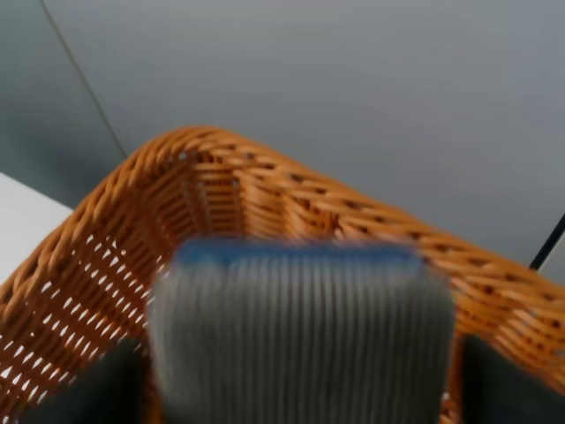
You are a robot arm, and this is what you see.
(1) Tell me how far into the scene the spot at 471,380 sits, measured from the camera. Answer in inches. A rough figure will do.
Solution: 5 in.
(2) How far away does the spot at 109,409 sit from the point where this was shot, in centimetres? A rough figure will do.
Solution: Its depth is about 9 cm.
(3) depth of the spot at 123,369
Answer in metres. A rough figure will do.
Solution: The camera is 0.10 m from the spot at 123,369.
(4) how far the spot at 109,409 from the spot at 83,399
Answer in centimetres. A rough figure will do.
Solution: Around 1 cm.
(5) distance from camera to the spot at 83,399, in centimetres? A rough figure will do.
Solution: The depth is 9 cm.
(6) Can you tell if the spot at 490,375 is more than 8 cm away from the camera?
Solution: yes
